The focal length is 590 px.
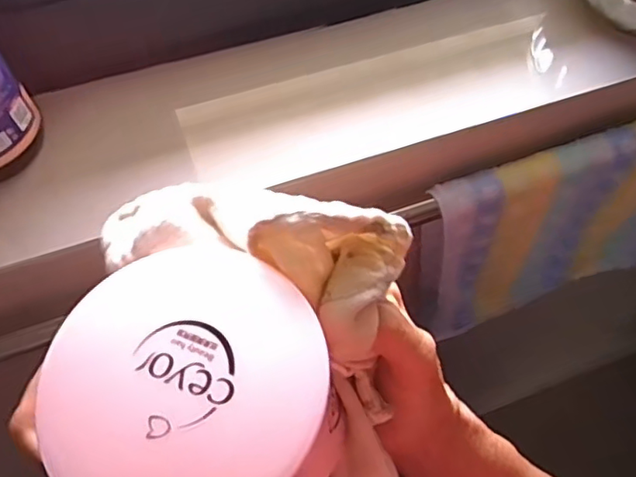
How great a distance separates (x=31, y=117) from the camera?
35.4 cm

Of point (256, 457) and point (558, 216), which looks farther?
point (558, 216)

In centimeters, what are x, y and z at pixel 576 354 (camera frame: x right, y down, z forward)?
(58.1, 26.1, 127.1)

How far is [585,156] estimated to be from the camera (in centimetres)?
39.4

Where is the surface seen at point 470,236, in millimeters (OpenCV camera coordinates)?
(113, -1, 422)

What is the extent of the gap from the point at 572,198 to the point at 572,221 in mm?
53

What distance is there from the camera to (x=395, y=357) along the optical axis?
0.246 metres

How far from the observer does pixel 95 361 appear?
21.5 cm

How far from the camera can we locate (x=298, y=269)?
0.228 m

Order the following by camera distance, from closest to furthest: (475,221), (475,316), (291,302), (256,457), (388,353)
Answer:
(256,457)
(291,302)
(388,353)
(475,221)
(475,316)

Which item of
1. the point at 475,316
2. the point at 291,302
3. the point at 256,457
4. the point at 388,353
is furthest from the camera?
the point at 475,316

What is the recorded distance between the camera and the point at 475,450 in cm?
29.5

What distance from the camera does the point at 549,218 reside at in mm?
447

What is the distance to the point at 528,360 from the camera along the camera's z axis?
1.382 meters

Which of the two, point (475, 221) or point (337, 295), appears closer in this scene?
point (337, 295)

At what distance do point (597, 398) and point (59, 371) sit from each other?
1331 mm

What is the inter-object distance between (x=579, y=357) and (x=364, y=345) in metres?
1.202

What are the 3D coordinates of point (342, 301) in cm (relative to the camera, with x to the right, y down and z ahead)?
(1.0, 2.5, 22.7)

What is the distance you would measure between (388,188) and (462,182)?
8.68 inches

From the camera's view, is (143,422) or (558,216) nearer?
(143,422)

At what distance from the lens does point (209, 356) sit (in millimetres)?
211

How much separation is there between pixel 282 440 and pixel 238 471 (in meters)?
0.017

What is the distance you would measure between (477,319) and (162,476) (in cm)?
41.3
